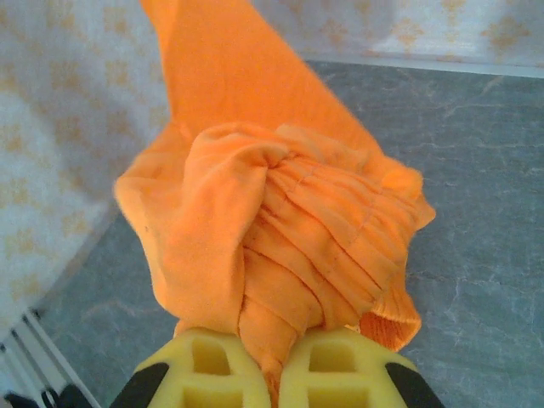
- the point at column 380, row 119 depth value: 535 millimetres
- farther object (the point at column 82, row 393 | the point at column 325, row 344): The point at column 82, row 393
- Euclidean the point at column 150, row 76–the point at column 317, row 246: 720 millimetres
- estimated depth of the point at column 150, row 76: 695 millimetres
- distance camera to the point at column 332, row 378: 59 millimetres
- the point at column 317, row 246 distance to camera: 89 millimetres
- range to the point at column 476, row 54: 523 millimetres
